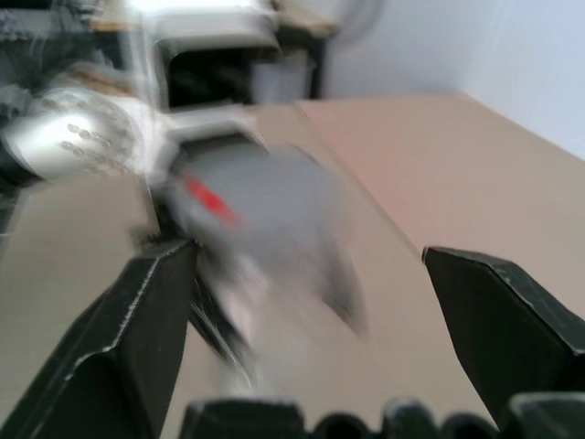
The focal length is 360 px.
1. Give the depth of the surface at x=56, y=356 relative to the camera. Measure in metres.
0.057 m
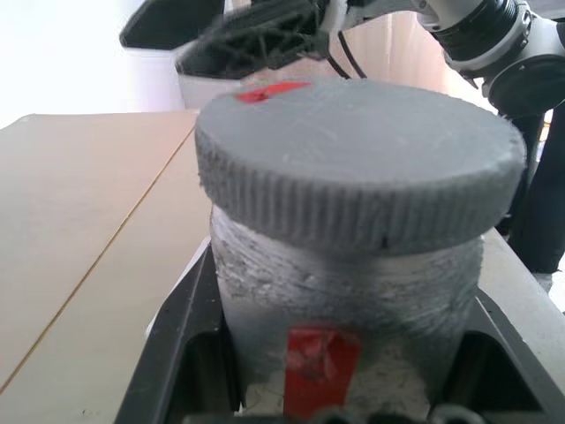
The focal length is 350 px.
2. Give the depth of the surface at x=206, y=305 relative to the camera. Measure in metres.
0.064 m
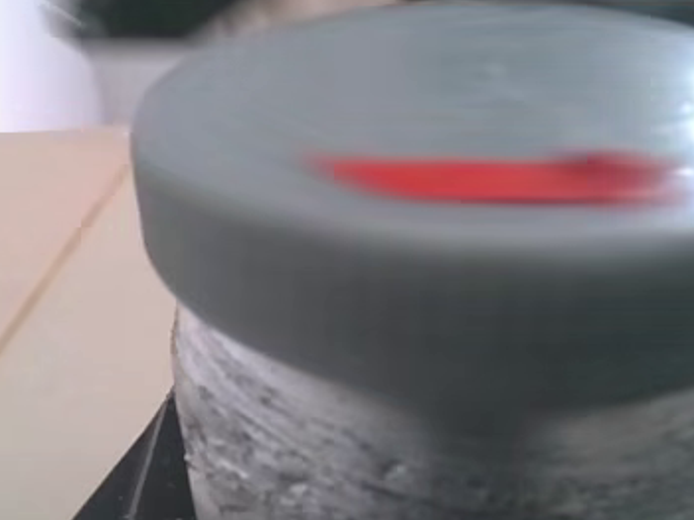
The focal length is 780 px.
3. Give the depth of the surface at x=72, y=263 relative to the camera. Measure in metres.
0.480 m
